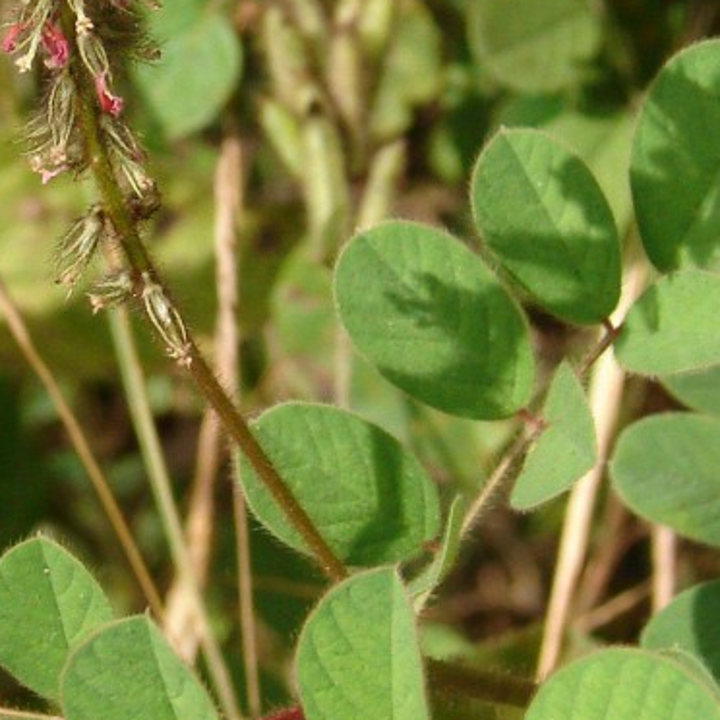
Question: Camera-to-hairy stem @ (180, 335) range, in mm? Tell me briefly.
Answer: 268 millimetres, roughly.

